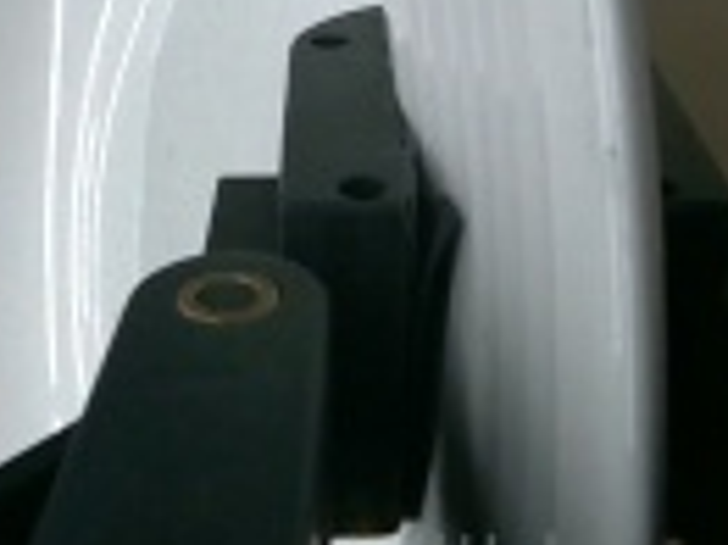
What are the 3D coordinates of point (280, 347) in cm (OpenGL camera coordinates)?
(-0.5, -0.4, -7.2)

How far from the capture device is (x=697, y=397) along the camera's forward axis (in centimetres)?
8.1

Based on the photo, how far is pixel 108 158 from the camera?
0.202 m

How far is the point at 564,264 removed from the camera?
7.5cm

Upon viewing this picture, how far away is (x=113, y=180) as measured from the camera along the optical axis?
0.202 meters

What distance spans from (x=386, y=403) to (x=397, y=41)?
0.099 feet

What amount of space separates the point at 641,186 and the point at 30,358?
6.52 inches

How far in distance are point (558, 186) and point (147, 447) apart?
3.0cm

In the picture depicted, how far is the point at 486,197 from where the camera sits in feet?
0.274

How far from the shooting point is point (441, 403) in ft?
0.289

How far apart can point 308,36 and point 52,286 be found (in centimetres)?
11.8

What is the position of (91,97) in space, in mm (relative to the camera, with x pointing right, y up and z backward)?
(-46, 30, -202)

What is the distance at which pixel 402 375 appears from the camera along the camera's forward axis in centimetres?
8.5

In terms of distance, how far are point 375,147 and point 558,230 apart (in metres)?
0.021

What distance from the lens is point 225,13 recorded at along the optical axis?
0.575 feet

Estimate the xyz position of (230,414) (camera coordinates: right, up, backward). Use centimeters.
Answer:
(-0.7, -0.8, -6.6)

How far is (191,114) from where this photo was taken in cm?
18.5
